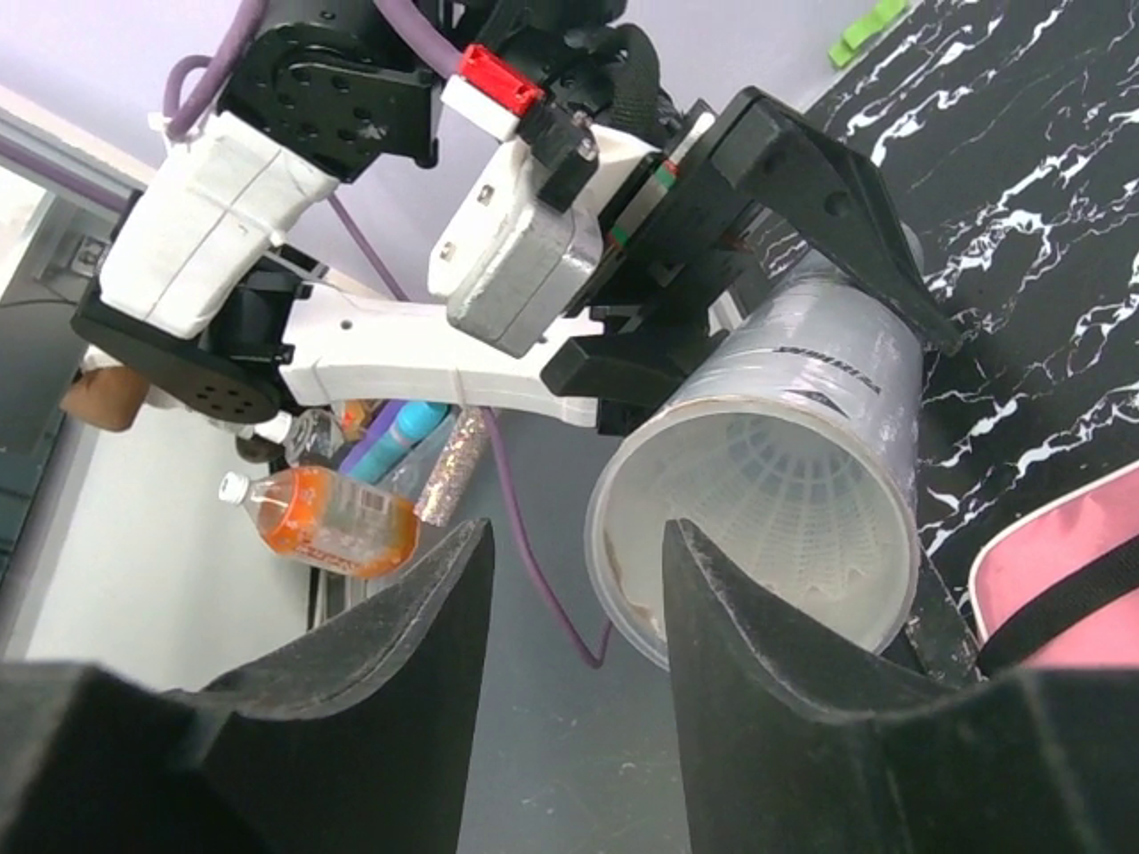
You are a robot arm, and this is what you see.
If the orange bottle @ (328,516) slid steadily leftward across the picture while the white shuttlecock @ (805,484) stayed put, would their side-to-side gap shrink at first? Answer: no
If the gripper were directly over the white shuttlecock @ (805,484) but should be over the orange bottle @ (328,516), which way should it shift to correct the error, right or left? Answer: left
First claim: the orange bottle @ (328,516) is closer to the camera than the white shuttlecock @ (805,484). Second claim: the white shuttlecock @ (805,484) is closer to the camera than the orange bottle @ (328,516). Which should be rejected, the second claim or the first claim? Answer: the first claim
